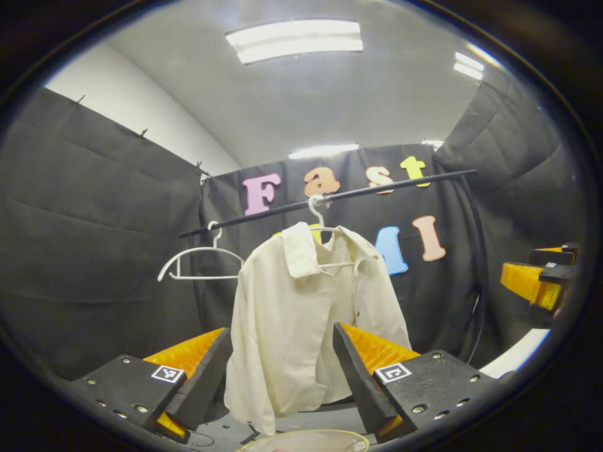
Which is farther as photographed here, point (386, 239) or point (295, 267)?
point (386, 239)

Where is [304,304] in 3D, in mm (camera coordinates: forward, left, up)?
(409, -9, -195)

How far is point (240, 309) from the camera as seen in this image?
37.7cm

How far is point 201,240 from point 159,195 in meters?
0.437

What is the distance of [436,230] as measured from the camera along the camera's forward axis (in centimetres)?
98.1

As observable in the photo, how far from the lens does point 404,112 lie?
6.886 ft

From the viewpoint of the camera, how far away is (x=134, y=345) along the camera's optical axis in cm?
50.2

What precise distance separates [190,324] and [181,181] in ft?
3.634

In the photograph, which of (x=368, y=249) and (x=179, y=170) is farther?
(x=179, y=170)

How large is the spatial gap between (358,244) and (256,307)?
0.985 ft

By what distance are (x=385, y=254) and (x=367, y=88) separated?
2.244m

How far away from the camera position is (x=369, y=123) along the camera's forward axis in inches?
95.53

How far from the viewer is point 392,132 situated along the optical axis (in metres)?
2.534

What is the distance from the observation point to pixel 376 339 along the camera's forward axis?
0.112m

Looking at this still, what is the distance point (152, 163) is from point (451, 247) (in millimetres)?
1929

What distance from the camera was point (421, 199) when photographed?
1077mm

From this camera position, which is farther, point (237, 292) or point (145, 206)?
point (145, 206)

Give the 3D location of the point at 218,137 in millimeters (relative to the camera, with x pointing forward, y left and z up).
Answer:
(2556, 1210, 1531)

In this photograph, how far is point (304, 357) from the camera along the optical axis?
1.197 feet

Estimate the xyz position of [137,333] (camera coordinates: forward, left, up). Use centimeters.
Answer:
(55.2, 73.3, -56.4)

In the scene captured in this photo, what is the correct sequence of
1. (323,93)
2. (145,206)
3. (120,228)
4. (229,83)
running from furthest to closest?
(323,93) > (229,83) > (145,206) > (120,228)

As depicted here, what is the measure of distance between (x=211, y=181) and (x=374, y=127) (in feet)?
7.905

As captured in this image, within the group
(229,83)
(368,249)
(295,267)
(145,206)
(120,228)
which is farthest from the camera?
(229,83)
